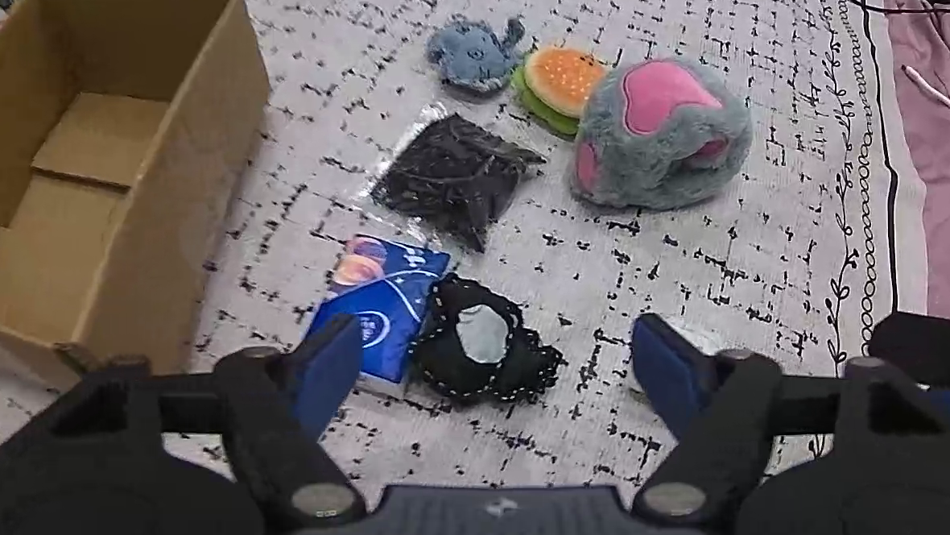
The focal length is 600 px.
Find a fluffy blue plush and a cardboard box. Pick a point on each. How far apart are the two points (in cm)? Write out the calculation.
Fluffy blue plush: at (664, 133), depth ≈ 28.8 cm
Cardboard box: at (47, 227), depth ≈ 27.8 cm
Offset in the image plane ≈ 35.1 cm
Depth offset = 28.8 - 27.8 = 1.0 cm
Straight-line distance = √(offset in the image plane² + depth offset²) = √(35.1² + 1.0²) = 35.1 cm
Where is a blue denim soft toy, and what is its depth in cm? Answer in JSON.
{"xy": [472, 60], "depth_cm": 37.2}
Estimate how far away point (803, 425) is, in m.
0.082
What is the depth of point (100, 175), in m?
0.303
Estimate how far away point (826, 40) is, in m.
0.489
